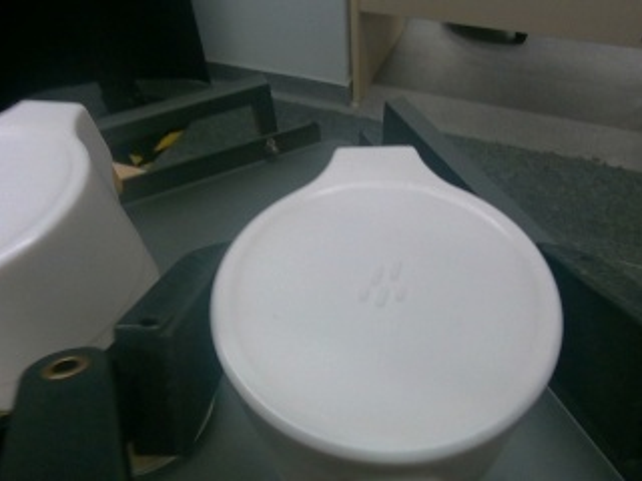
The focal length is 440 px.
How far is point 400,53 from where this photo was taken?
6.393 feet

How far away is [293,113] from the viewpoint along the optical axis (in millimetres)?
1723

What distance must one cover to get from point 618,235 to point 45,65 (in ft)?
6.011

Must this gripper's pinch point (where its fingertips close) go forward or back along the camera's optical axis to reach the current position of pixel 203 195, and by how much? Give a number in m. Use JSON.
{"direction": "forward", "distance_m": 0.264}

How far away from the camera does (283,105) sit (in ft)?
5.785

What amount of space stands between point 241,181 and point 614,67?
79.73 inches

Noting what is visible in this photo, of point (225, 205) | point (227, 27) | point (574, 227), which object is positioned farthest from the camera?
point (227, 27)

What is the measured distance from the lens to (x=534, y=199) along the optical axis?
1.335 metres

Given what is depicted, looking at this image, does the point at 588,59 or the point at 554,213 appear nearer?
the point at 554,213

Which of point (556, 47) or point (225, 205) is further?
point (556, 47)

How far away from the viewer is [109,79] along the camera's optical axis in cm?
145.2

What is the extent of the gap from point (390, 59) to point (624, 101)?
95.9 cm

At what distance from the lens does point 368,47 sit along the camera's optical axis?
1680 millimetres

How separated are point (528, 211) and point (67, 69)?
1529 mm

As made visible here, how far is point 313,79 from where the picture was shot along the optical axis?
1.763m

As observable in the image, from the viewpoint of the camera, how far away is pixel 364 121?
165.6 cm

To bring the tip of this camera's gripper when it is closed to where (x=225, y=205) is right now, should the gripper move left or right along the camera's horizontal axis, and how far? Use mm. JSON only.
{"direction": "left", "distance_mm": 93}

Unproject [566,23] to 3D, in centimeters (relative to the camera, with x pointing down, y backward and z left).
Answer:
(-65.0, -125.6, -73.4)

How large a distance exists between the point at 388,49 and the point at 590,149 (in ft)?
3.089

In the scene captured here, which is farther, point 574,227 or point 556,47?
point 556,47

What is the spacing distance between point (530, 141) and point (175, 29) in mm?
1264

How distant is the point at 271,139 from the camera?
39.6cm

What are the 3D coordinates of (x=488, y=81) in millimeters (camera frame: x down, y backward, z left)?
(-657, -1758, -691)

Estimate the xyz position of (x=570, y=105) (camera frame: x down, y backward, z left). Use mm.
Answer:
(-522, -1624, -963)

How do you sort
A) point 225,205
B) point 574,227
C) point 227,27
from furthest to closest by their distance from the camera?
point 227,27 > point 574,227 > point 225,205

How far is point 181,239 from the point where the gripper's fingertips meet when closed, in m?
0.261

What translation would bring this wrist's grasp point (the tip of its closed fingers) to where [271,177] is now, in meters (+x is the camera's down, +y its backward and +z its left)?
(-0.062, -0.273, 0.057)
